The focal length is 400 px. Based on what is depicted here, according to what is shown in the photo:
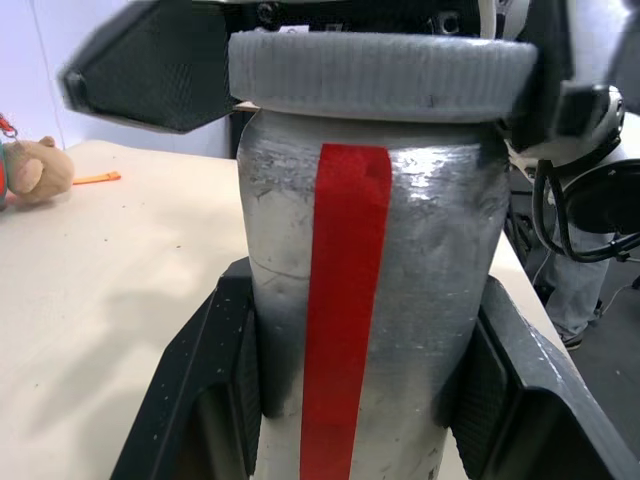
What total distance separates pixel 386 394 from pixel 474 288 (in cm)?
2.3

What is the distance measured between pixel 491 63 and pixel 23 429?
0.32 meters

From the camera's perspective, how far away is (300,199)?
0.188 feet

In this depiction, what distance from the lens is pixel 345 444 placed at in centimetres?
6.9

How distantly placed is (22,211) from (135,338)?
349 millimetres

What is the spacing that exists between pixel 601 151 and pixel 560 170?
0.03m

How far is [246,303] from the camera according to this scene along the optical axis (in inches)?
2.73

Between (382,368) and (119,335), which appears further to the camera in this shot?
(119,335)

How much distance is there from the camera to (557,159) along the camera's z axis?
244 millimetres

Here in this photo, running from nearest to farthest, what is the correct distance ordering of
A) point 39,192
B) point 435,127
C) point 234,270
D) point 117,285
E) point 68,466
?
point 435,127, point 234,270, point 68,466, point 117,285, point 39,192

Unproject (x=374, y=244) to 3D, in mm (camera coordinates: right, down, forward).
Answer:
(8, 1, 57)

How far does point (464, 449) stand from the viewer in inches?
2.81

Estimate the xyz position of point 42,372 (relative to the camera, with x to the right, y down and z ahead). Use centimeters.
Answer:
(-20.5, 9.9, 28.4)

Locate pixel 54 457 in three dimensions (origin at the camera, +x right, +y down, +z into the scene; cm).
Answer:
(-15.8, 13.1, 22.9)

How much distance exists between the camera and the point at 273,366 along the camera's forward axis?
0.227 ft

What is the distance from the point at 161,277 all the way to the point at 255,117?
37.9cm

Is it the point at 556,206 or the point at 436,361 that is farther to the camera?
the point at 556,206

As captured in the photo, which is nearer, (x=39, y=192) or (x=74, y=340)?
(x=74, y=340)

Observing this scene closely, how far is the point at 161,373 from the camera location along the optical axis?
5.9 centimetres

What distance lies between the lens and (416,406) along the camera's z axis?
0.07 m

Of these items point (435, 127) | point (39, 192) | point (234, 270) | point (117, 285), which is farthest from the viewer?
point (39, 192)

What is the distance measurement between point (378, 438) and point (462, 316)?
27 mm

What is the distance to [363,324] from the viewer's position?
61mm
